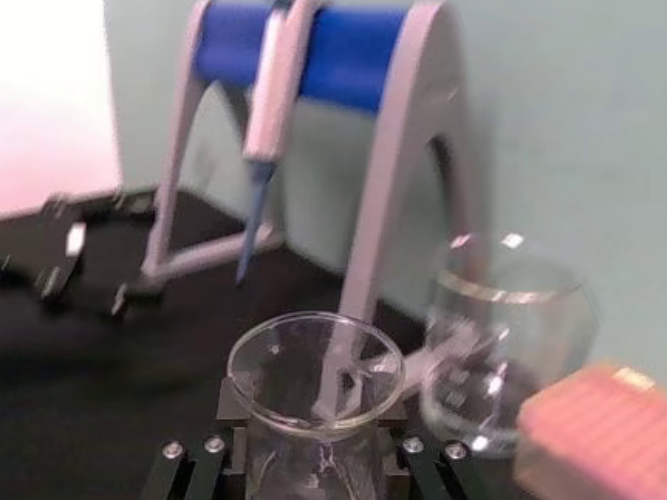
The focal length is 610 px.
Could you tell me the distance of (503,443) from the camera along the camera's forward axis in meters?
0.399

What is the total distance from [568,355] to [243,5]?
374 millimetres

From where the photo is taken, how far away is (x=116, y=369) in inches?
18.54

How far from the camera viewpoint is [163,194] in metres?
0.599

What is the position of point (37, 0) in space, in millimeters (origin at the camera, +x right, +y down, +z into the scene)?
(-494, -417, 950)

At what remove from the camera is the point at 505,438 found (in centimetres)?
39.8

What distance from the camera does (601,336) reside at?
430mm

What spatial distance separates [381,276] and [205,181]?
1.666 ft

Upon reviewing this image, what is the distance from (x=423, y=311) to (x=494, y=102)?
19.9cm

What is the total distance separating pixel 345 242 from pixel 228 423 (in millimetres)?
479

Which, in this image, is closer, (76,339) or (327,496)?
(327,496)

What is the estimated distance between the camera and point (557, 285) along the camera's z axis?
0.392 meters

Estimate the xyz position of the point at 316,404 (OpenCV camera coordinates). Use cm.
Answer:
(-0.5, 4.3, 17.6)

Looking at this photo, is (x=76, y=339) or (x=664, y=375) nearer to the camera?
(x=664, y=375)

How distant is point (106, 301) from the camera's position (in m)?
0.363

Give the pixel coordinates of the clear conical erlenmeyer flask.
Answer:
(308, 389)

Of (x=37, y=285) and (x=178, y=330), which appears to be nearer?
(x=37, y=285)

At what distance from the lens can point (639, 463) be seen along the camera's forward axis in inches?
13.18
